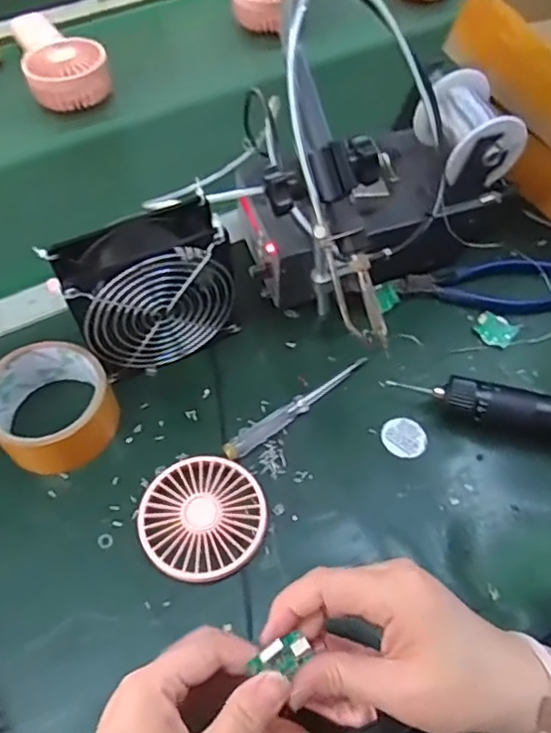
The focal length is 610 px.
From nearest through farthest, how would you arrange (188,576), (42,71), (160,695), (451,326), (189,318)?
(160,695)
(188,576)
(189,318)
(451,326)
(42,71)

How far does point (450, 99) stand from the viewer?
1.586ft

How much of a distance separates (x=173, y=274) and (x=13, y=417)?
169mm

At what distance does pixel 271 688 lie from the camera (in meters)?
0.273

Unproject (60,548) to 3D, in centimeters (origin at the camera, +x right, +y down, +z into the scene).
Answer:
(-15.1, 12.7, 42.0)

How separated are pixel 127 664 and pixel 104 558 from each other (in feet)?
0.230

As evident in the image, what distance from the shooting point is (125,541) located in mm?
420

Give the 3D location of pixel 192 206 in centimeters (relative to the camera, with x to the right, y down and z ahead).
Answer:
(-6.0, -11.4, 44.2)

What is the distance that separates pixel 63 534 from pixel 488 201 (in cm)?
43.6

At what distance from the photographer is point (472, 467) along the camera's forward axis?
452 mm

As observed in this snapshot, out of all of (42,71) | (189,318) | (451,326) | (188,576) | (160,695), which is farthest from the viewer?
(42,71)

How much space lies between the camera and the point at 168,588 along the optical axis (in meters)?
0.403

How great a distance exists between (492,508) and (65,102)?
1.964 ft

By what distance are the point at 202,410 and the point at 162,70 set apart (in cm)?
50.2

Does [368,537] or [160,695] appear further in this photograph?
[368,537]

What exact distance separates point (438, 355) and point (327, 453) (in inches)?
5.10

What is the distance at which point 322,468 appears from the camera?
45.3 centimetres

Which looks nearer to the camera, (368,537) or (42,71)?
(368,537)

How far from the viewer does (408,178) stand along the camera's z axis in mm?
523

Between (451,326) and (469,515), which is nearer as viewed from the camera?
(469,515)

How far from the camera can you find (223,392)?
48.9 centimetres

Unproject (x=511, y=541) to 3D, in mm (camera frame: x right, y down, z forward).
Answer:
(168, 124, 424)

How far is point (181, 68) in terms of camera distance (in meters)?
0.768
